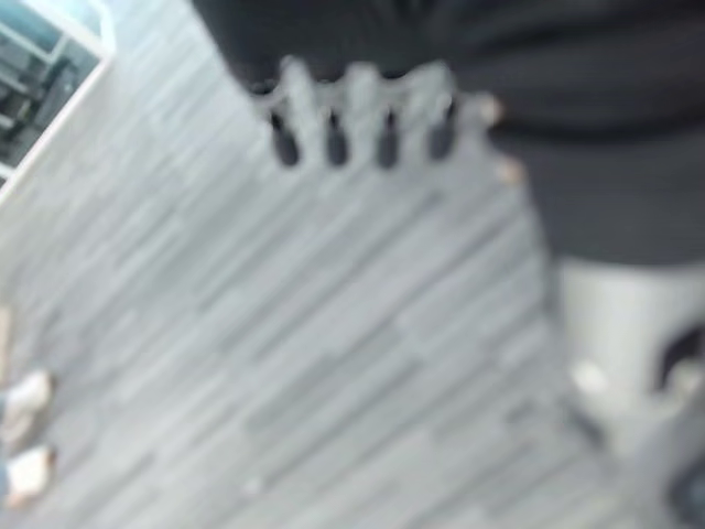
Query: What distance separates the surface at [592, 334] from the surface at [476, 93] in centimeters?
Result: 7.4 centimeters
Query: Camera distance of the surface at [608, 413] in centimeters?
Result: 12.7 centimeters
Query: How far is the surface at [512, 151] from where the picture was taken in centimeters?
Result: 7.3 centimeters
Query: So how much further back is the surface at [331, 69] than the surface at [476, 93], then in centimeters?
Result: 3.1 centimeters
